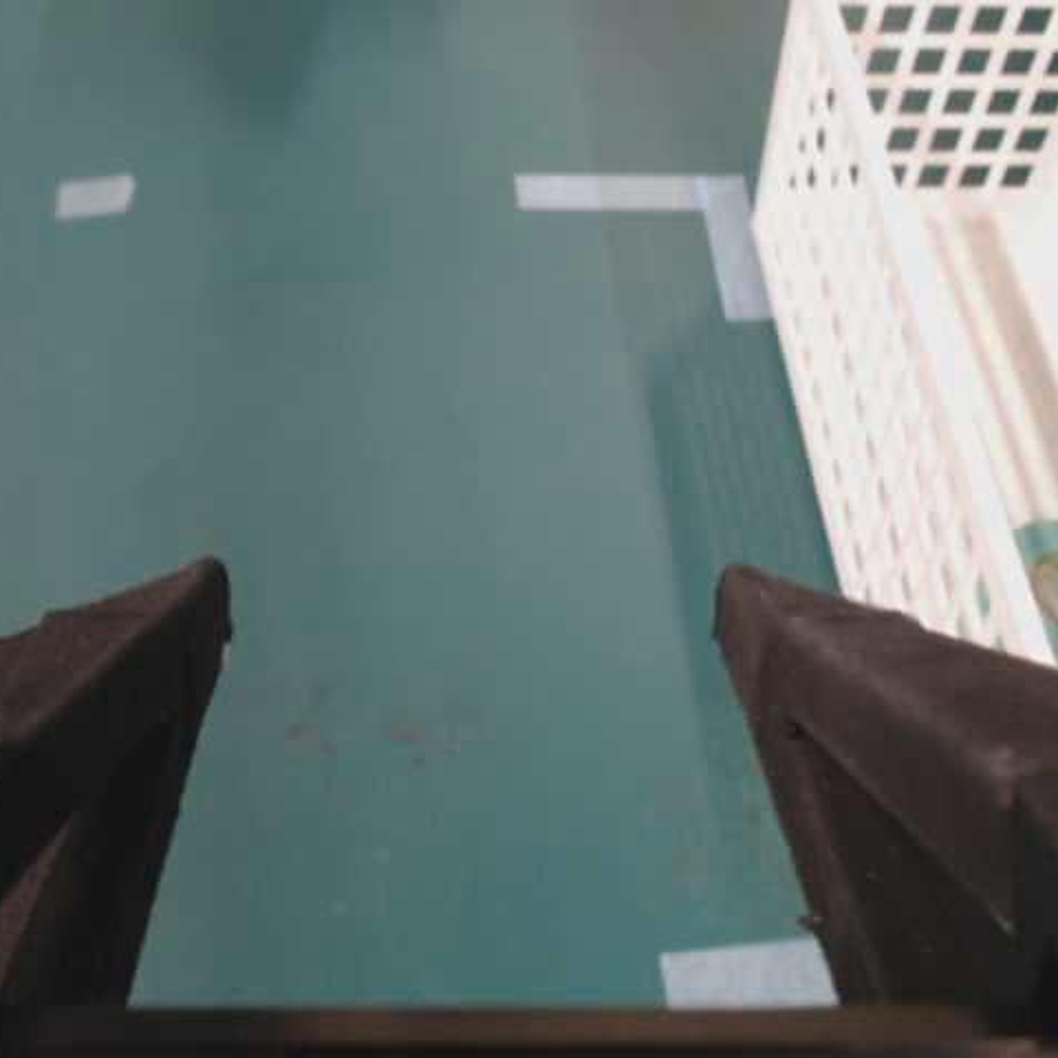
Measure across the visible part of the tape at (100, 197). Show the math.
Real size ≈ 2.8 cm
Edge pixels: (56, 202), (133, 194)
Size in pixels = √((133 - 56)² + (202 - 194)²) = 77 px
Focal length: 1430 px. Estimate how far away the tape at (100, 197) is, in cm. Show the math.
Distance from the camera = focal length · real size / size in pixels = 1430 · 2.8 / 77 = 52.0 cm
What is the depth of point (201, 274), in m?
0.502
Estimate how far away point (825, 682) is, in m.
0.124
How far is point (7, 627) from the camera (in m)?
0.421
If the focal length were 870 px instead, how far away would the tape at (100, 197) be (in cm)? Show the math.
Distance from the camera = focal length · real size / size in pixels = 870 · 2.8 / 77 = 31.6 cm
